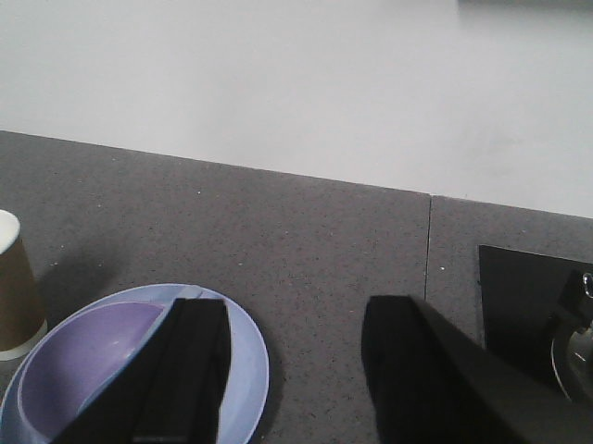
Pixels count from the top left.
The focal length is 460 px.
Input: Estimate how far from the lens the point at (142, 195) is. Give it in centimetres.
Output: about 68.5 cm
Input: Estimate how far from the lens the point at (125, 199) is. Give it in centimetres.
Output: about 67.9 cm
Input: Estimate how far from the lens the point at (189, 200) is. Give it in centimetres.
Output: about 67.6 cm
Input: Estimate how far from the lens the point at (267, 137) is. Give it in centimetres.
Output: about 70.7 cm
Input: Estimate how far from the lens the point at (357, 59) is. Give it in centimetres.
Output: about 60.3 cm
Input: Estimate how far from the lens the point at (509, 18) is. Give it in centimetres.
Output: about 53.2 cm
